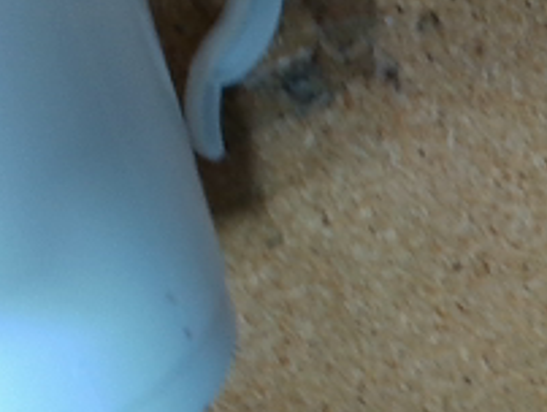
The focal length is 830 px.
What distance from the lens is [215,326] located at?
13.8 centimetres

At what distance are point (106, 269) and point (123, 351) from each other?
0.53 inches

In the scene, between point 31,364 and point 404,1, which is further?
point 404,1

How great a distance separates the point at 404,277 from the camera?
0.194 metres

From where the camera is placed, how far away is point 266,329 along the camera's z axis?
196 millimetres

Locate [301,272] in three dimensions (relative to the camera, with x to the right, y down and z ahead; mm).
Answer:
(7, 15, 190)

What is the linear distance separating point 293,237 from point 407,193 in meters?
0.027

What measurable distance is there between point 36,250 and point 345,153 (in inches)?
3.32

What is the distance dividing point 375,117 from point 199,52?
0.041m

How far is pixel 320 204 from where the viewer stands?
18.2cm

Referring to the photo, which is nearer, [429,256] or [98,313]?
[98,313]

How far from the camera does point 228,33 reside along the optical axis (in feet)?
0.503

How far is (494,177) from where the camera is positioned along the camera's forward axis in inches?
7.25

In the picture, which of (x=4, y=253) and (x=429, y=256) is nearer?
(x=4, y=253)

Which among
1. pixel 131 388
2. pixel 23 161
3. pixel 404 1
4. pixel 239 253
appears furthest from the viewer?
pixel 239 253

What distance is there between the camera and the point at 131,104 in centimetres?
11.6

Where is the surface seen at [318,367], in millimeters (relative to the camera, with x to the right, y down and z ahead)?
(11, 40, 203)

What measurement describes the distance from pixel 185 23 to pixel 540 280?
0.103 meters

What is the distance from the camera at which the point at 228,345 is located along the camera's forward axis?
0.143 metres

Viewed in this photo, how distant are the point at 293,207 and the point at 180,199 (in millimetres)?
57

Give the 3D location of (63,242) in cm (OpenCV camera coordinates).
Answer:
(-2.8, 0.5, 11.1)

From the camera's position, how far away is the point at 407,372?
0.207 metres

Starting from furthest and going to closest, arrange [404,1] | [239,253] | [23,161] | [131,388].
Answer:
[239,253], [404,1], [131,388], [23,161]
